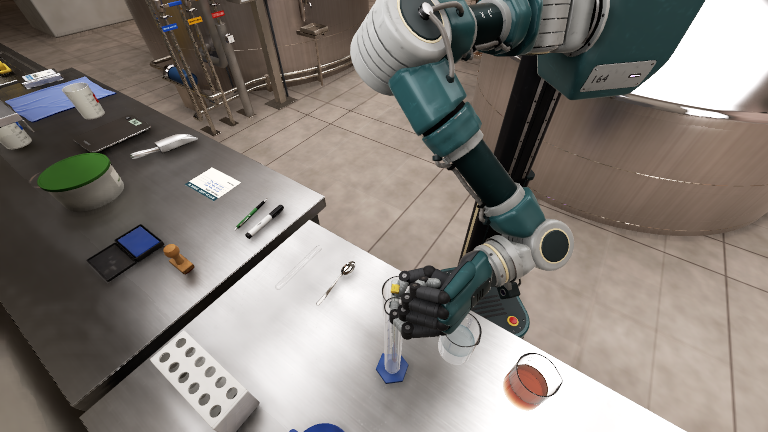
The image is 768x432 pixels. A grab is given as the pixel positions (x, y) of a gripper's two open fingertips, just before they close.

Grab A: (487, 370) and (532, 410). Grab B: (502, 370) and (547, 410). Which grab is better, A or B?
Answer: B

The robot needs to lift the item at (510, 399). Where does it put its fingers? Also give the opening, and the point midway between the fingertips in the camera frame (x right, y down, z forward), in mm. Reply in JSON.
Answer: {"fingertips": [[504, 365], [543, 413]], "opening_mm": 88, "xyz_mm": [240, 297, 552]}

